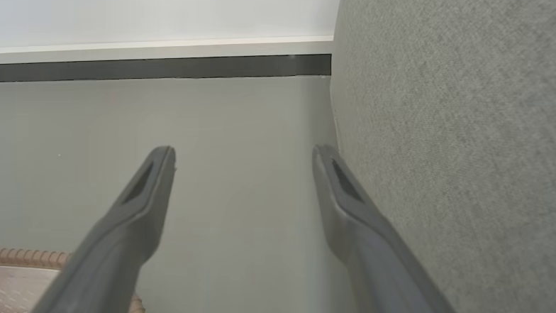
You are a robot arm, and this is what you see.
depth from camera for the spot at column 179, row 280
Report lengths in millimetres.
357 millimetres

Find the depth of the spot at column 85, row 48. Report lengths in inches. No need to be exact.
20 inches

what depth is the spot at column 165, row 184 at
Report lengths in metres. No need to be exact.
0.09 metres

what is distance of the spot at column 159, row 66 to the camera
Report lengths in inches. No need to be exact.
21 inches

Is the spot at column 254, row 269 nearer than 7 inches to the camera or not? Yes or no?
no

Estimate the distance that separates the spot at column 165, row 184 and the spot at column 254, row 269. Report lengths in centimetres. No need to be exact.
30 centimetres

